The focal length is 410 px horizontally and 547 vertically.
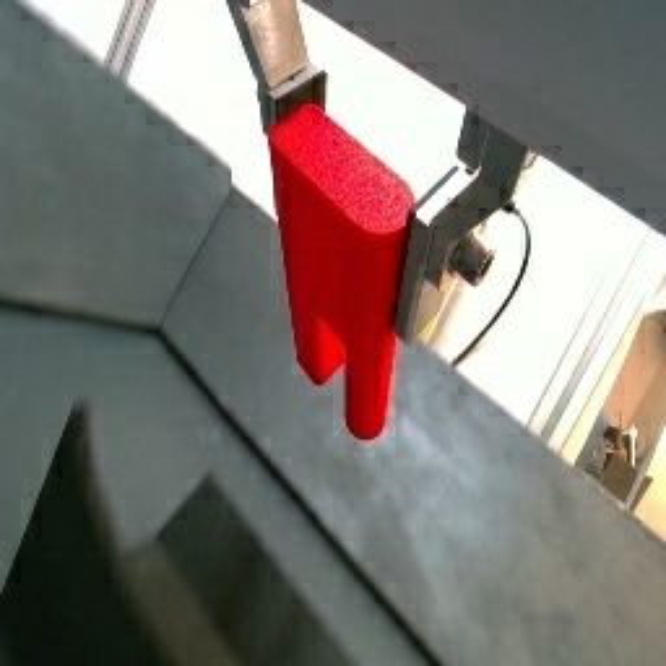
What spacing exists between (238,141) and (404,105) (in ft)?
0.953

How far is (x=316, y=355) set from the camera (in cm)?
17.7

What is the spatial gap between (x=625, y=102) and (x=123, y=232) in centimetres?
44.1

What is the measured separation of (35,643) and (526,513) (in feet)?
1.177

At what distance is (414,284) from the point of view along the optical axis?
0.369 feet

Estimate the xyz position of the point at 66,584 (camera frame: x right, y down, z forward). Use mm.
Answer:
(-93, 67, 145)

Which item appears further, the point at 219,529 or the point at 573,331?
the point at 573,331

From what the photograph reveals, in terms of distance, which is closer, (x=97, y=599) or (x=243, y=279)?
(x=97, y=599)

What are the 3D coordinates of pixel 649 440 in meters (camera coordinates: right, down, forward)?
(2.700, 0.657, 3.361)

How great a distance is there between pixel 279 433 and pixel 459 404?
0.184 metres

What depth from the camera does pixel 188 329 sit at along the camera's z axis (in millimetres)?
448

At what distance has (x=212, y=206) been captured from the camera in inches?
21.58

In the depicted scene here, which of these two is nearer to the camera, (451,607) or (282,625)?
(282,625)

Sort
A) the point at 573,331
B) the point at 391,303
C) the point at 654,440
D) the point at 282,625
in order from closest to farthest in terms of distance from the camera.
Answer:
the point at 391,303 < the point at 282,625 < the point at 573,331 < the point at 654,440

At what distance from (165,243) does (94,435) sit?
23.5 centimetres

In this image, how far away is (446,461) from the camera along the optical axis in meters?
0.382

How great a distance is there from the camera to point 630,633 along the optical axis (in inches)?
12.46

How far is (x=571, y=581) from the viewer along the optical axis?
1.092ft

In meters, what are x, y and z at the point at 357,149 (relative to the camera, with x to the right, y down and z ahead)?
(0.010, -0.042, 0.122)

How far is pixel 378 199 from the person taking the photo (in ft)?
0.367

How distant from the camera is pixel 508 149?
0.295 feet

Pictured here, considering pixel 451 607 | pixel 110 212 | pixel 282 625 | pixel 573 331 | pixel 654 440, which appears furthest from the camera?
pixel 654 440

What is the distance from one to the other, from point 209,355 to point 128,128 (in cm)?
20.6
